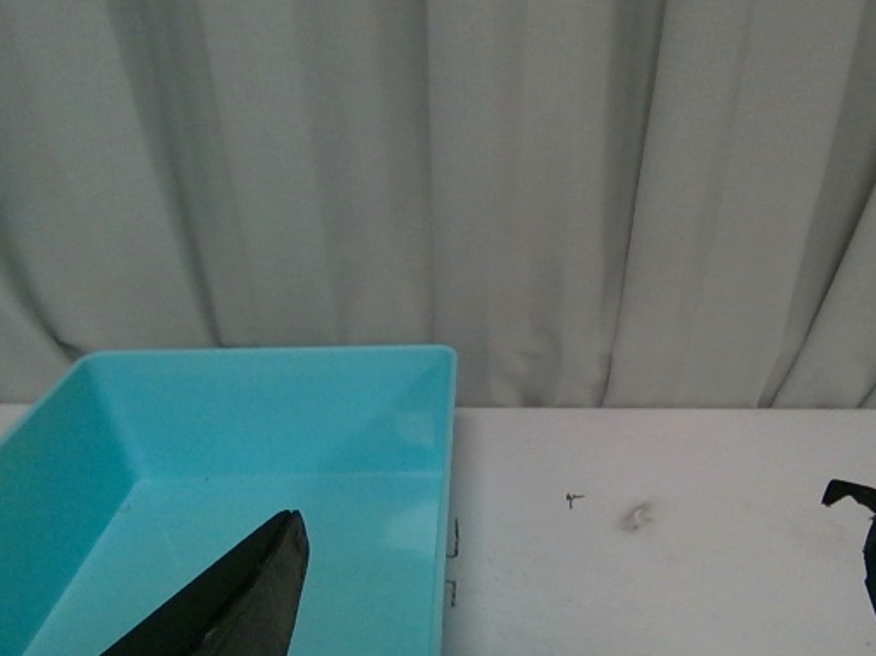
1. how much left or right till im lined up with the teal bin located at <219, 465>
Left: 213 mm.
2. How far does the hand have to reach forward to get level with the teal bin located at <219, 465>?
307 mm.
